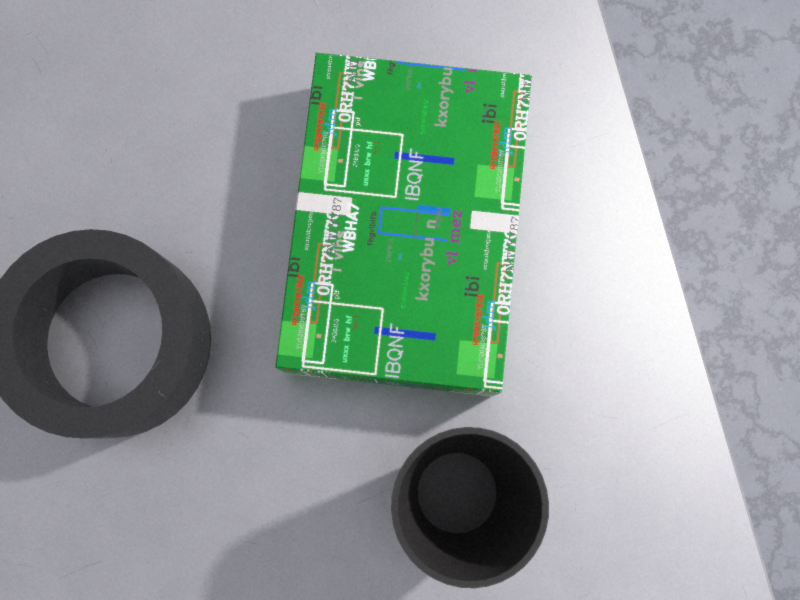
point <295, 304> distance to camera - 480mm
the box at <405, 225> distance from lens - 485mm
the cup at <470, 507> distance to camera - 510mm
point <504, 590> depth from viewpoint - 508mm
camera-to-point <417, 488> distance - 509mm
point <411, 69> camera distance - 497mm
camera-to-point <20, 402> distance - 475mm
